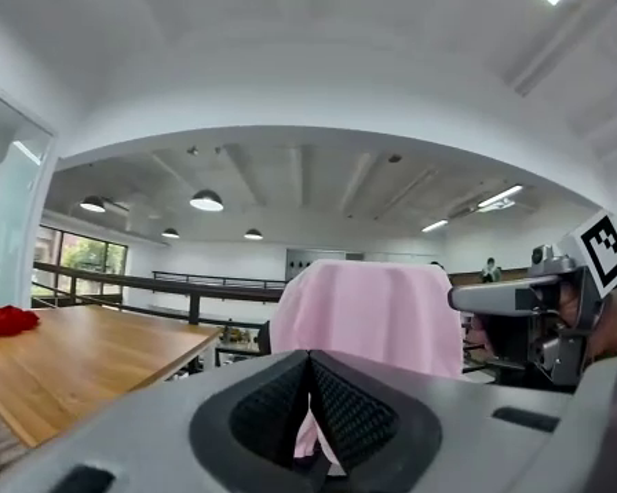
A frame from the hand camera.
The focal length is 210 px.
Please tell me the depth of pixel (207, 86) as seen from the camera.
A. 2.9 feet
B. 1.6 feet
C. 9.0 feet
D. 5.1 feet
D.

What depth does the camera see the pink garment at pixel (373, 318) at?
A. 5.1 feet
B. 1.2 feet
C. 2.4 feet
B.

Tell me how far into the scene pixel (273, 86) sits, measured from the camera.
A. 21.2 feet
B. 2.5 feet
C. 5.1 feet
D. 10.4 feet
C.

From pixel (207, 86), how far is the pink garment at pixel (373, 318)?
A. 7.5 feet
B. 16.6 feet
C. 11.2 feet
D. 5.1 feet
A.

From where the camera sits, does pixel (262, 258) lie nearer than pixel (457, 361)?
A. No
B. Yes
A.

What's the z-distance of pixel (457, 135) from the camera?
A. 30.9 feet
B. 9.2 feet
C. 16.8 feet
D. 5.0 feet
D.

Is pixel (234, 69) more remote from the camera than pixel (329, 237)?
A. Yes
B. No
B.

